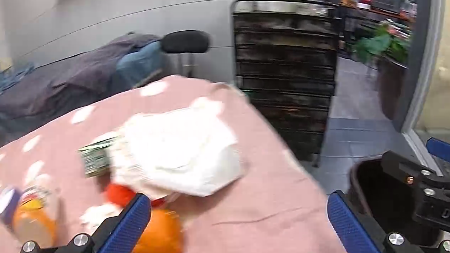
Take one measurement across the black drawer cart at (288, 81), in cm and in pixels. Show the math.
Actual span: about 47.6 cm
Edge pixels: (235, 76), (335, 86)
Span in pixels = sqrt((335 - 235)^2 + (86 - 76)^2) = 100 px
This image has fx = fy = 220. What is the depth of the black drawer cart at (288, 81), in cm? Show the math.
Depth = focal length * actual span / span in pixels = 220 * 47.6 / 100 = 104.7 cm
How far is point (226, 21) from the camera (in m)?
1.155
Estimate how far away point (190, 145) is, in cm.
24.3
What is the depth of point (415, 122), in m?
1.282
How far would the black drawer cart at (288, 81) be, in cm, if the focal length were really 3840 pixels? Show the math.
Depth = focal length * actual span / span in pixels = 3840 * 47.6 / 100 = 1827.8 cm
